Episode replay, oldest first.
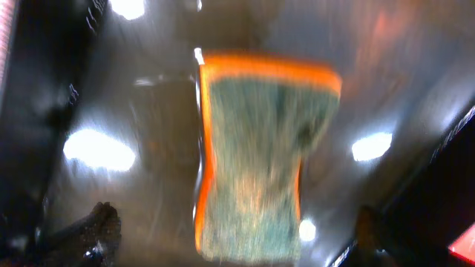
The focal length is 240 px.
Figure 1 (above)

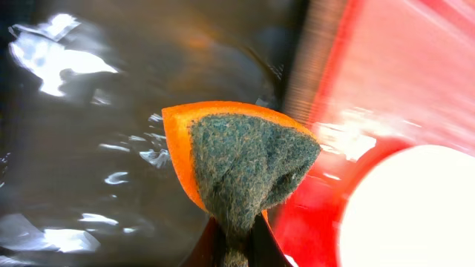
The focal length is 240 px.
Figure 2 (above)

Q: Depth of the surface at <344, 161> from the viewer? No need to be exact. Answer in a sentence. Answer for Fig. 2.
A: The surface at <344, 161> sits about 9 in away.
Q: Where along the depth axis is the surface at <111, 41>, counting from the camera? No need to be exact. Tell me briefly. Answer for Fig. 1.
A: About 4 in from the camera.
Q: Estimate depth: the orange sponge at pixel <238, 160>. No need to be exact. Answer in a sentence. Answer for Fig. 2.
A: It's roughly 3 in from the lens.
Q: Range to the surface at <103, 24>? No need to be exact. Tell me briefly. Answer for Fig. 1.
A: 4 in or so.
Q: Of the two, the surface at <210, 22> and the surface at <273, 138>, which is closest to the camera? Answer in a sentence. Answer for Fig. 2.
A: The surface at <273, 138> sits closer.
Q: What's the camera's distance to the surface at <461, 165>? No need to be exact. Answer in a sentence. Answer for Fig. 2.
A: The camera is 11 in from the surface at <461, 165>.
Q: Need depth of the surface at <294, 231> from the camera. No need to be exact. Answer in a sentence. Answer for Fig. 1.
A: I'd say 5 in.
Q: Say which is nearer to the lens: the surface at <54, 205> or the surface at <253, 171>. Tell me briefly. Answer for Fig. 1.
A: The surface at <253, 171>.
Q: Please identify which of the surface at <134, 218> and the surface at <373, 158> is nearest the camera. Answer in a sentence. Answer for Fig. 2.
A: The closer one is the surface at <134, 218>.
